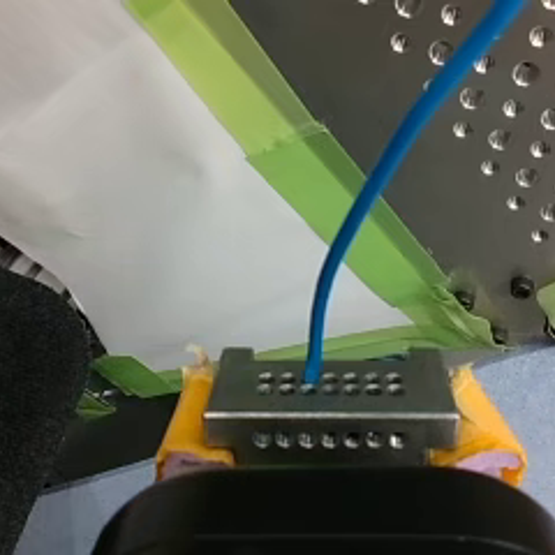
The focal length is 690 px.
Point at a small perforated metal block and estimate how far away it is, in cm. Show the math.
Location: (366, 417)
Edges: (209, 407), (454, 407)
Size in pixels = 454 − 209 = 245 px
True size ≈ 3.9 cm
Distance = focal length × true size ÷ size in pixels = 690 × 3.9 ÷ 245 = 11.0 cm
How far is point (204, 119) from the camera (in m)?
0.291
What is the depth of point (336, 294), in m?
0.365
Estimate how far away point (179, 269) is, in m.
0.397
